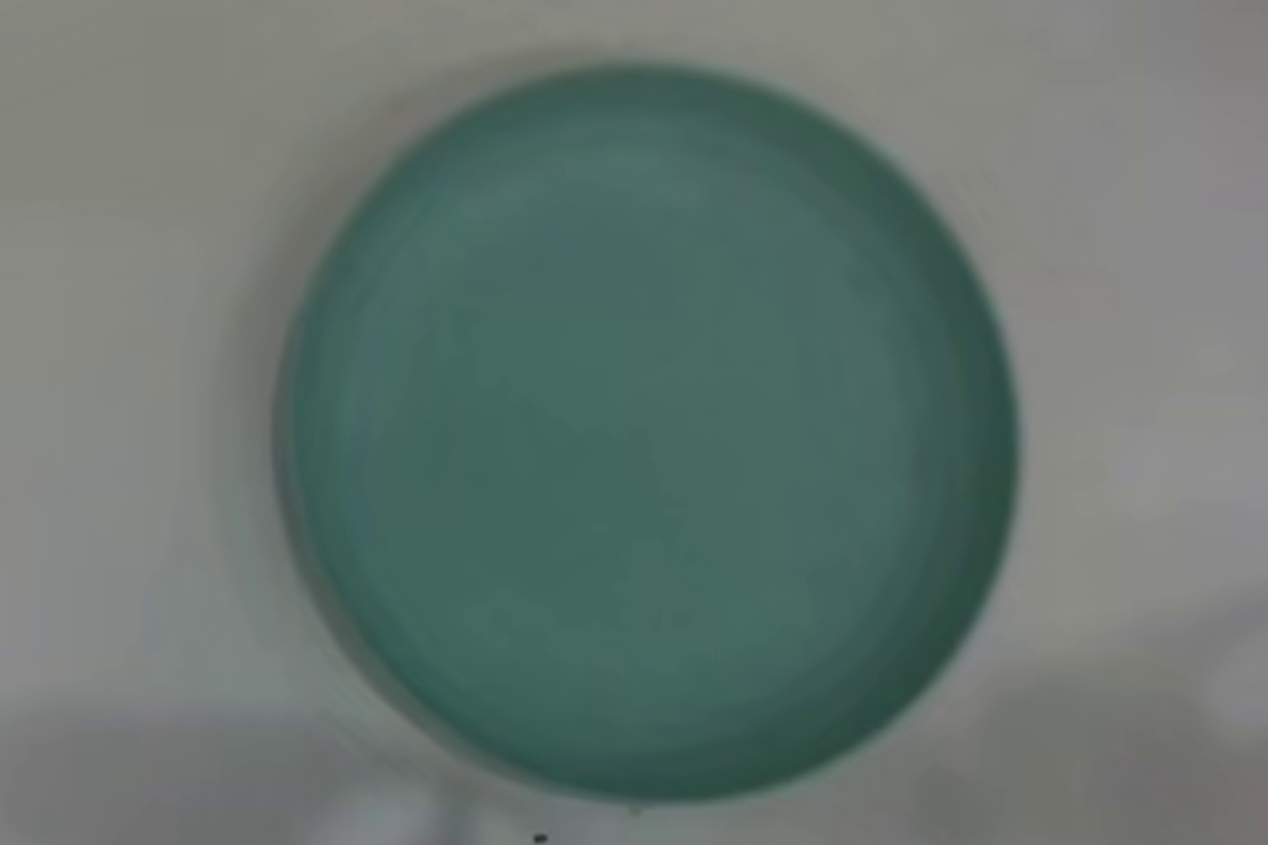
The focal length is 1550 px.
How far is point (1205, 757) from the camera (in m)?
0.450
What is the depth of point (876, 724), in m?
0.421
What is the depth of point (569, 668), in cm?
42.4
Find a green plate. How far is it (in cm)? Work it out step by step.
Pixel: (650, 440)
Opposite edges: (282, 432), (1015, 432)
Size in pixels = 1015 - 282 = 733 px
Actual size ~ 20.7 cm
Depth = focal length * actual size / size in pixels = 1550 * 20.7 / 733 = 43.8 cm
